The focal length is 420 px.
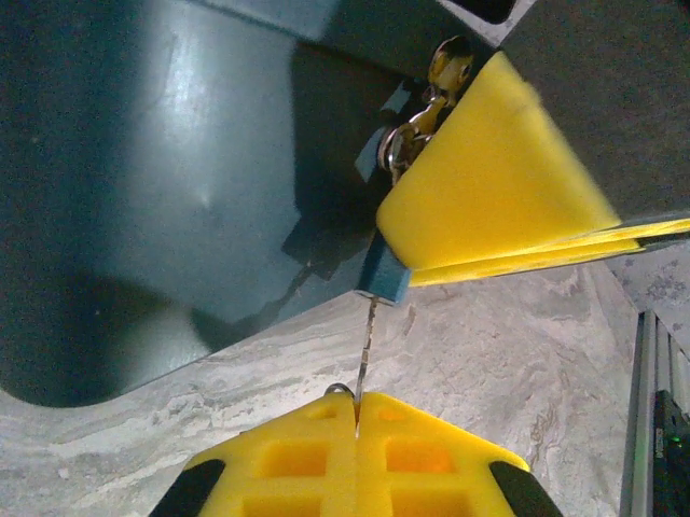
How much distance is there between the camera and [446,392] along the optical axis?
0.790ft

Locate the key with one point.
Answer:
(367,345)

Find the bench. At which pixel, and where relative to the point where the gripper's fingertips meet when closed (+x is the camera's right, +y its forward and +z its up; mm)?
(518,357), offset (128, 220, -39)

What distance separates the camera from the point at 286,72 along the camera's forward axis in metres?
0.070

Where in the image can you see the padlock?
(383, 282)

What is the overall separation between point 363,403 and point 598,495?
0.302 metres

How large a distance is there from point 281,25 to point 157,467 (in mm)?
131

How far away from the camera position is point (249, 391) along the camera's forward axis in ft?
0.539

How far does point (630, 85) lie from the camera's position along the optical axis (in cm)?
5.0

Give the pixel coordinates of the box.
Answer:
[163,162]

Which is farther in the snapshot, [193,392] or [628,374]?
[628,374]

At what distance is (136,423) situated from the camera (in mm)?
134

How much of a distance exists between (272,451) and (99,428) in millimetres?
86

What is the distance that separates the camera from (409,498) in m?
0.058

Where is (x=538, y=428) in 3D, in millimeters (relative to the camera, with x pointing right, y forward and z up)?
(132, 282, -114)

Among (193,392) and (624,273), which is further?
(624,273)

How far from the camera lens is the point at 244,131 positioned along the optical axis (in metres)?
0.075

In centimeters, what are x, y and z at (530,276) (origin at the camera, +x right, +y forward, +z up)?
(18.1, 40.4, -1.7)

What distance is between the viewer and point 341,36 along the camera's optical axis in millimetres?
65
